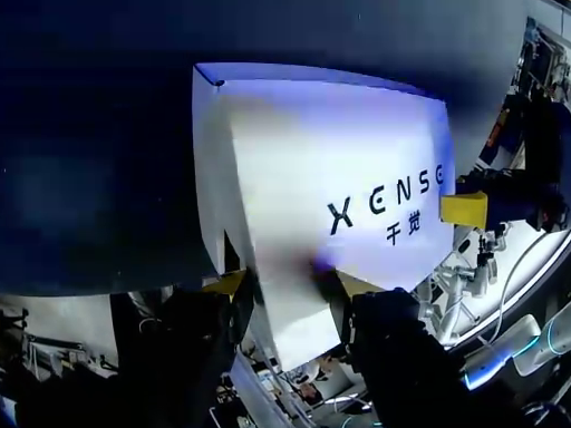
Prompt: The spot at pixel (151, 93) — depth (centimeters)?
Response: Maybe 10.0 cm.

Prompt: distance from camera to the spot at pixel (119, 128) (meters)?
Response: About 0.104 m.

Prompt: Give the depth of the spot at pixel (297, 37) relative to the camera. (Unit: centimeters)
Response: Approximately 11.4 cm.

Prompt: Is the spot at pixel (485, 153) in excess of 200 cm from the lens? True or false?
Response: True.

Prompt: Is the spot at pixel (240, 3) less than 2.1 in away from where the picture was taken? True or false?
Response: False.

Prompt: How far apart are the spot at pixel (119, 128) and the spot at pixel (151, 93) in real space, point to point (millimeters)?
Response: Looks like 28 mm.

